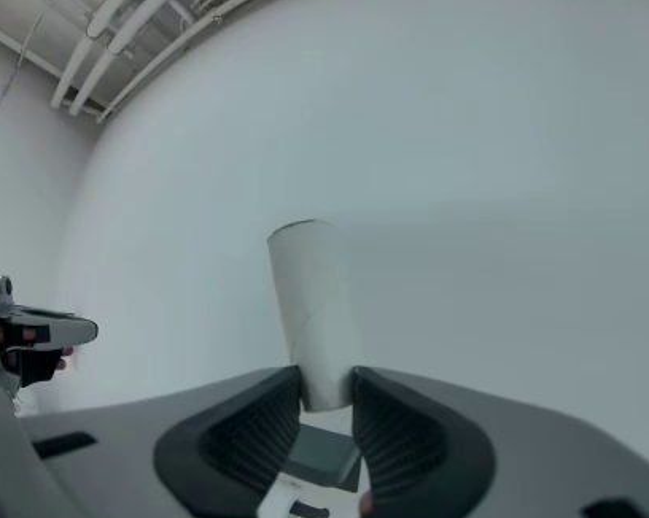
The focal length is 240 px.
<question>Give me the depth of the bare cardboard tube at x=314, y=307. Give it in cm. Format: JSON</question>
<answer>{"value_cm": 11.0}</answer>
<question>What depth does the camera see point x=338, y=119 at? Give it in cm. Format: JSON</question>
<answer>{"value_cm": 37.8}</answer>
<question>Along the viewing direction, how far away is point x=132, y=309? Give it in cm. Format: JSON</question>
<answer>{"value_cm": 53.1}</answer>
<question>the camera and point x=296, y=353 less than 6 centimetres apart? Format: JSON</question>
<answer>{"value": false}</answer>
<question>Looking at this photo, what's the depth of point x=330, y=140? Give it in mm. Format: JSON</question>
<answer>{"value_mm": 374}</answer>
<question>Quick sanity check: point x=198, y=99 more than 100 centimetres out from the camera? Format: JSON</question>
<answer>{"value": false}</answer>
